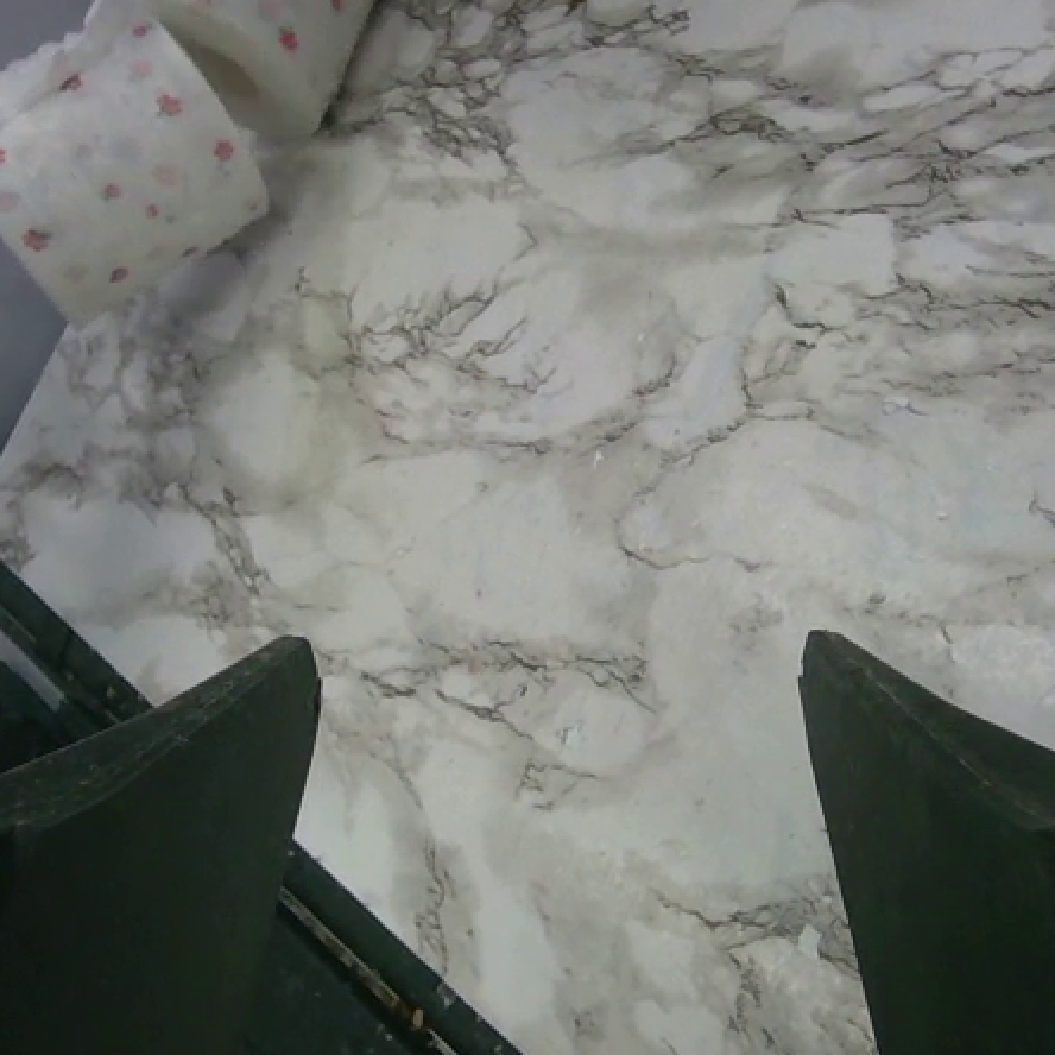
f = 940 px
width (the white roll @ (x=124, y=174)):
11.7 centimetres
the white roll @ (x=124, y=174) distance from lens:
42.6 centimetres
